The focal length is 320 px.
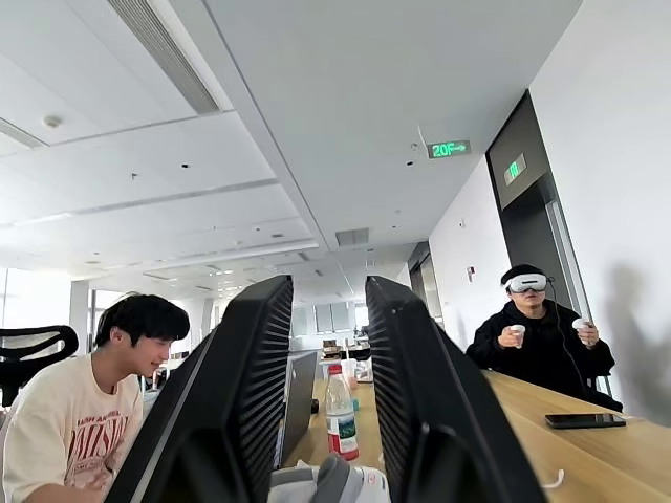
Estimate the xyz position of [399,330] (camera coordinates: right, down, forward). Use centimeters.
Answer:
(1.2, 1.2, 6.3)

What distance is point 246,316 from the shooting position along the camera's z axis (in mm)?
68

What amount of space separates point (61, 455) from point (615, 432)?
1.210m

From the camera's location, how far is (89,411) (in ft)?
2.634

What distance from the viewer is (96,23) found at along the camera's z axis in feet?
4.520

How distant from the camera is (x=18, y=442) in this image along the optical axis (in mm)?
649

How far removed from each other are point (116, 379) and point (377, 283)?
40.76 inches

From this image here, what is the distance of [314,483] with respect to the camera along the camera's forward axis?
47.5 cm

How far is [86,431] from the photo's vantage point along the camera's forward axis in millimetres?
790

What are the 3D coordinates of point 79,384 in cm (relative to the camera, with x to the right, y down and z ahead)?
(-65.5, 29.3, 80.3)

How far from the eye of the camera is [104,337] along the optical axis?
0.857 meters

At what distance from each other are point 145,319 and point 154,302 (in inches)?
1.97

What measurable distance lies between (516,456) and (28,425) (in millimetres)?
990

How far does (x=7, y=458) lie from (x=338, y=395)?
0.690 m

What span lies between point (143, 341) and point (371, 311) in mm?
957

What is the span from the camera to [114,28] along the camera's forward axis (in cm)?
141.2

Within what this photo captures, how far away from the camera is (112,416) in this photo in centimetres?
84.5

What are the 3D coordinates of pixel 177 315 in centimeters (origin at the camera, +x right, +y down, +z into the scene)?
(-45.6, 13.5, 90.5)
